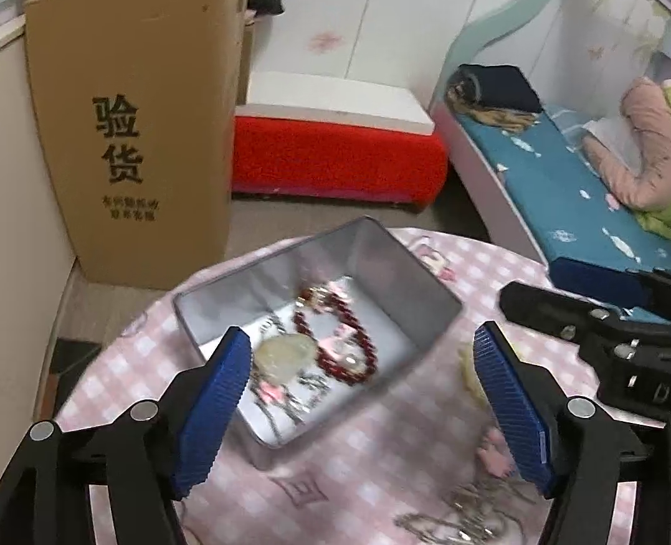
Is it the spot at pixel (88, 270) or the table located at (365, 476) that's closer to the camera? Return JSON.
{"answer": "table located at (365, 476)"}
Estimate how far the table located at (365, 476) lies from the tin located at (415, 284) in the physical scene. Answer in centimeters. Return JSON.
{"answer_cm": 12.8}
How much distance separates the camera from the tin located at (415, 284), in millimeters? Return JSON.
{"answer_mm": 249}
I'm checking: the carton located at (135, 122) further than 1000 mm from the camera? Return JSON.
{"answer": false}
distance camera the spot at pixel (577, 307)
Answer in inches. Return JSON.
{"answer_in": 5.0}
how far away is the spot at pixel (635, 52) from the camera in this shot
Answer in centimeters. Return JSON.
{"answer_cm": 123.9}
